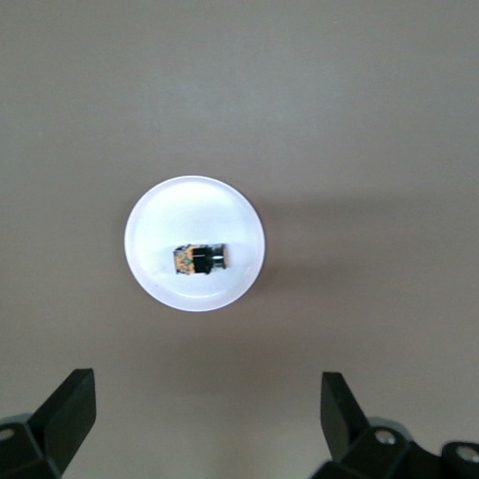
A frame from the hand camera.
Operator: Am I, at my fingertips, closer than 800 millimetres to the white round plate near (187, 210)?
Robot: yes
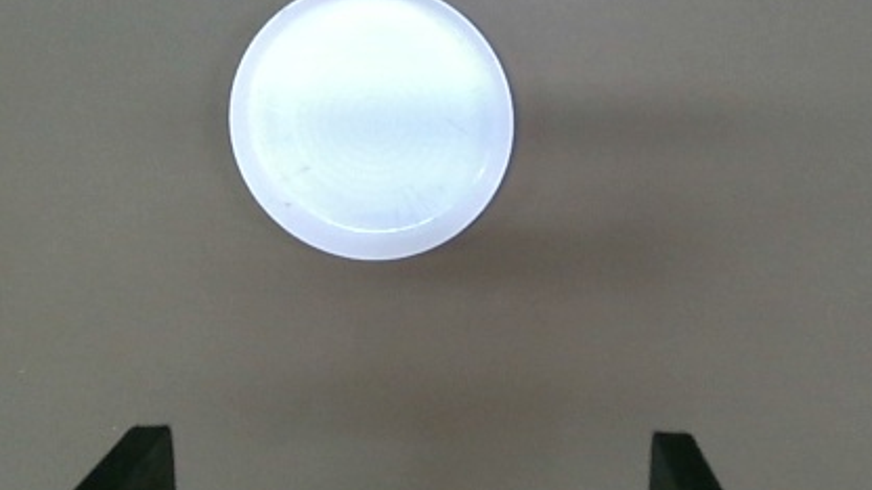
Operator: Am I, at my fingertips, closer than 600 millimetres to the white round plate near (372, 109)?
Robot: yes
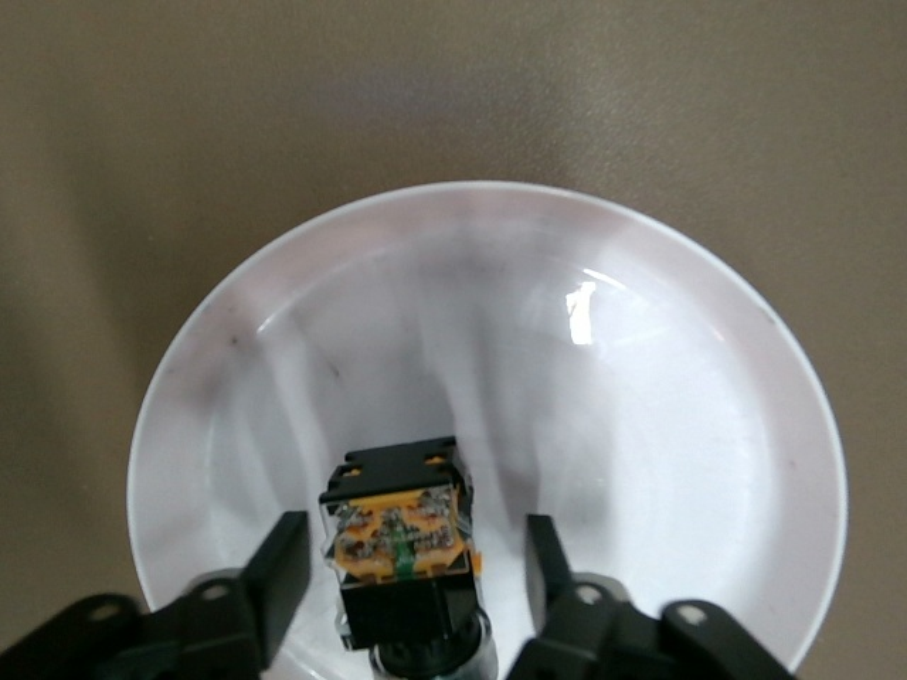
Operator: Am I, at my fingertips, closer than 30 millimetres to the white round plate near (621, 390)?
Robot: no
